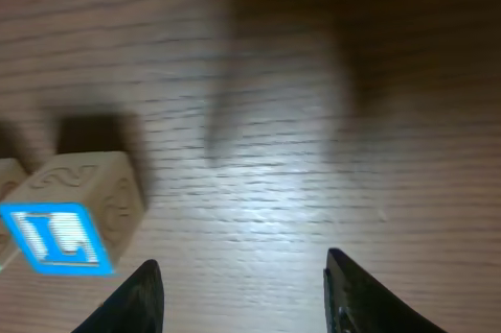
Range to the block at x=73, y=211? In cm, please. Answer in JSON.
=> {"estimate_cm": 9.8}
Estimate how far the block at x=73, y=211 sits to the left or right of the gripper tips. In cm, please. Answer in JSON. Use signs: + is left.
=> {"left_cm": 4.6}
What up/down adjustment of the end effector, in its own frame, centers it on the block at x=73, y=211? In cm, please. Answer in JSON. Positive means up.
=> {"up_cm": 1.7}
